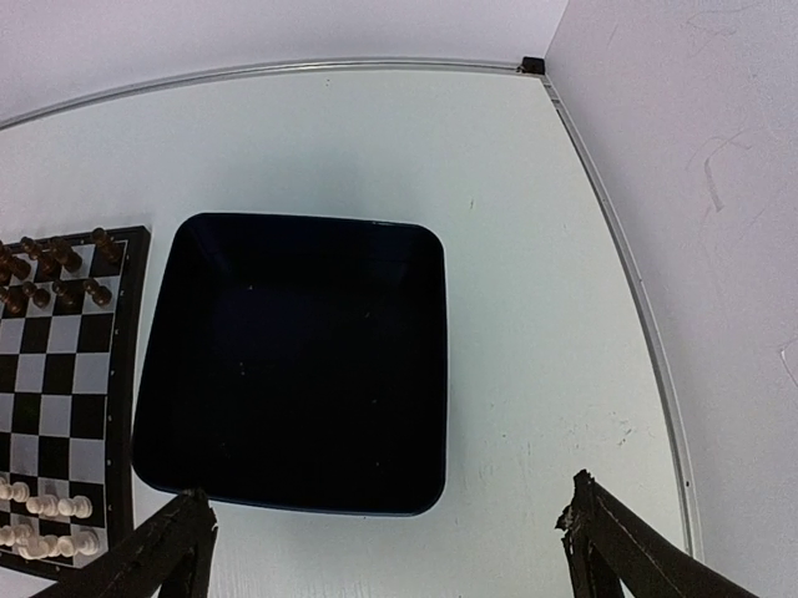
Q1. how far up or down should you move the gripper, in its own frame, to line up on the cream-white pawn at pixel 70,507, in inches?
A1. down by 4.8 inches

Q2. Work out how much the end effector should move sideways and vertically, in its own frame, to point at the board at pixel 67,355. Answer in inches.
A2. left by 9.6 inches / down by 2.6 inches

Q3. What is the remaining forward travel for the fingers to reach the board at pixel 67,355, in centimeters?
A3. 15.8 centimeters

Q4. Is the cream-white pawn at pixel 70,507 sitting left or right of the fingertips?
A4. left

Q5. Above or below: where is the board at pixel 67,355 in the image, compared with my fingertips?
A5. above

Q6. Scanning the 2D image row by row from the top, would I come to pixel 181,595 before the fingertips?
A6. no

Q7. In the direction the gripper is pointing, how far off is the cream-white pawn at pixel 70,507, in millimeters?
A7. 61 millimeters

